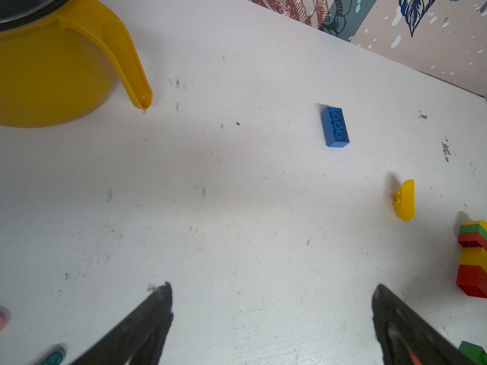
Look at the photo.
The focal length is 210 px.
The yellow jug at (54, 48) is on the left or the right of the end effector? left
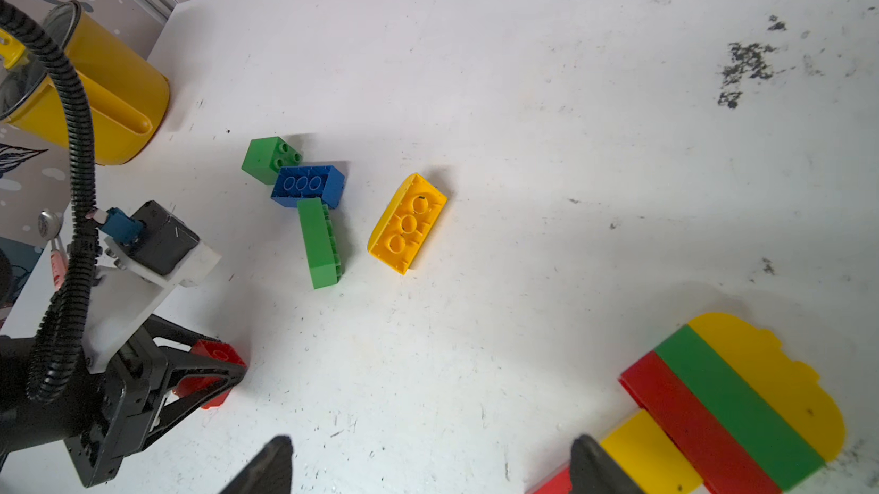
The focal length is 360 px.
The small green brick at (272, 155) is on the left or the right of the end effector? left
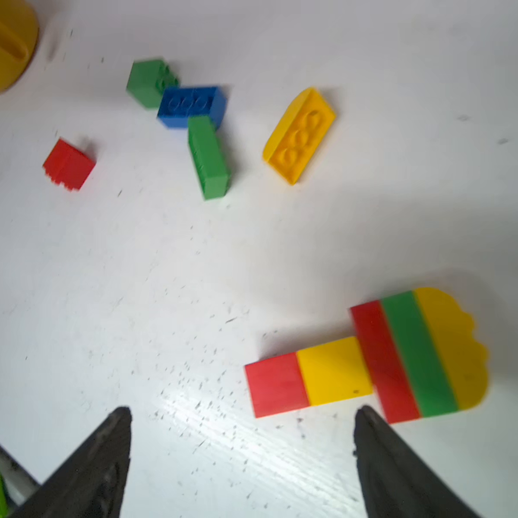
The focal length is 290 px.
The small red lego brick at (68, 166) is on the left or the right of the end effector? left
